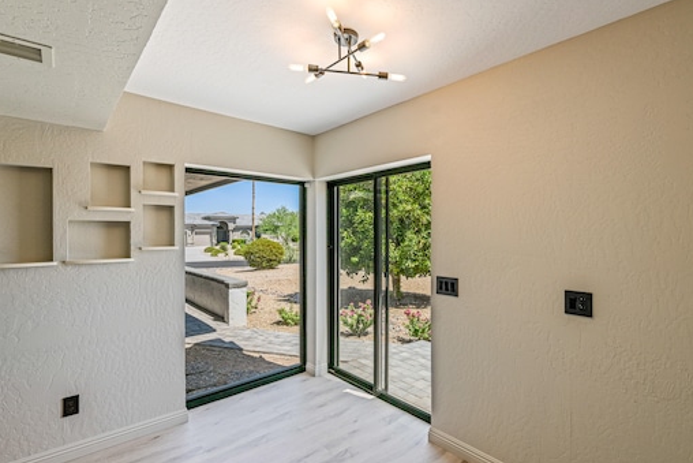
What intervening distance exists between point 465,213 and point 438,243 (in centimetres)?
29

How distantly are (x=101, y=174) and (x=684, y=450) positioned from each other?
3.53 meters

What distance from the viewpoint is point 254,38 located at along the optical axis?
181cm

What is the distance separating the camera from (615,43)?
1552 millimetres

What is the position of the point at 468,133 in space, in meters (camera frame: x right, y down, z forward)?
(0.79, -0.62, 2.15)

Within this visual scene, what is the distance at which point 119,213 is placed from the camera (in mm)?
2457

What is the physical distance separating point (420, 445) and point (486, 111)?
223 cm

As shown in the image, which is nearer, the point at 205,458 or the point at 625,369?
the point at 625,369

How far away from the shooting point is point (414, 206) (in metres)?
2.72

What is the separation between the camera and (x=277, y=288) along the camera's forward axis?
11.4 ft

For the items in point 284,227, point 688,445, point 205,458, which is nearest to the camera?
point 688,445

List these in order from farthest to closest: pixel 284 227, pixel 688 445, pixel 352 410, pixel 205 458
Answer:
pixel 284 227 → pixel 352 410 → pixel 205 458 → pixel 688 445

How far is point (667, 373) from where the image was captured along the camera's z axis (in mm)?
1394

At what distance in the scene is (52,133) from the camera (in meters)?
2.29

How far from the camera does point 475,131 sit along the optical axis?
6.95 ft

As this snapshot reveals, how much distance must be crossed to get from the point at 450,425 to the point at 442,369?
36 cm

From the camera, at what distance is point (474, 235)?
6.99 ft

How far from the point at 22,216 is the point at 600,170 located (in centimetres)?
330

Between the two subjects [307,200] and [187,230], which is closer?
[187,230]

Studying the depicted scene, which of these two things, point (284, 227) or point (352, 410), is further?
point (284, 227)

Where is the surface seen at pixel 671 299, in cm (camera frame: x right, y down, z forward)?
(141, 29, 139)

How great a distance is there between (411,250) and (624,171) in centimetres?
151

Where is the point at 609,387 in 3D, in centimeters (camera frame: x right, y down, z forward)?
(126, 75, 156)
